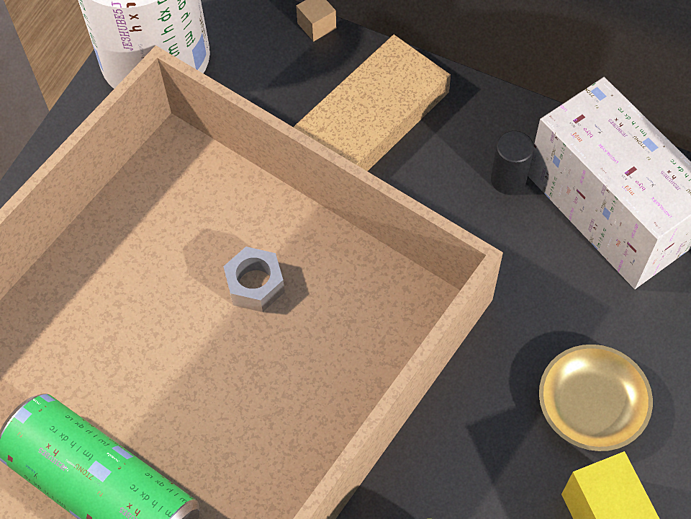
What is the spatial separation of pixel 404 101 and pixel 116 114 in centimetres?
21.7

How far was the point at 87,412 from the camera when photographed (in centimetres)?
83.9

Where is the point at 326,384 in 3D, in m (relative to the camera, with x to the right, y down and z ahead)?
(-0.013, 0.087, 0.846)

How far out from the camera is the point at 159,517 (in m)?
0.751

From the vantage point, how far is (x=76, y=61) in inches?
82.07

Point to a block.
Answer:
(316, 18)

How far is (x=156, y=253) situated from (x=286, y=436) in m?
0.173

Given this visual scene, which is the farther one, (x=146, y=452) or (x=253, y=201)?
(x=253, y=201)

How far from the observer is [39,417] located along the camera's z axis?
2.567 feet

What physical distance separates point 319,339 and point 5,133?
661 mm

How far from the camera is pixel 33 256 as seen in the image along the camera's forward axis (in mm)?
886

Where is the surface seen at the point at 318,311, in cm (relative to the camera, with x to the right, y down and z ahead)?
(-1.9, 3.7, 87.1)

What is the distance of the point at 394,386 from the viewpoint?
2.518 feet

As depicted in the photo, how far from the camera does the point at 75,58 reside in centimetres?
208.7

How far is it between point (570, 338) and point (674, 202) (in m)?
0.121

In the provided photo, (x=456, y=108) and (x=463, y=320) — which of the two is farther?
(x=456, y=108)

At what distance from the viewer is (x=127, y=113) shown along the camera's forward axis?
89.2 cm

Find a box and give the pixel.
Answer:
[377, 104]
